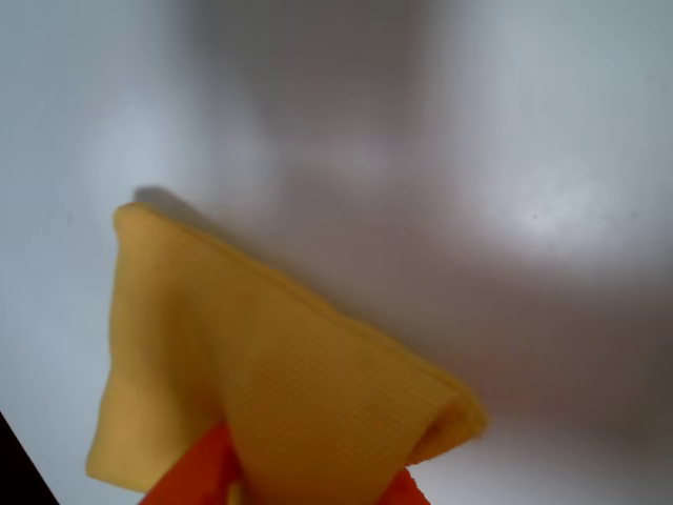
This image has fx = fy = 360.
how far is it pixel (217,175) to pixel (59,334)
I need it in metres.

about 0.09 m

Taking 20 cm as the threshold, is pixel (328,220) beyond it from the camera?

no

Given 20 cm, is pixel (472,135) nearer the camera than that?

yes

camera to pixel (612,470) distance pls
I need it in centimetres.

about 12 cm

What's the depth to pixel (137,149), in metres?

about 0.10 m

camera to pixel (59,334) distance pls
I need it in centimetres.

about 13 cm

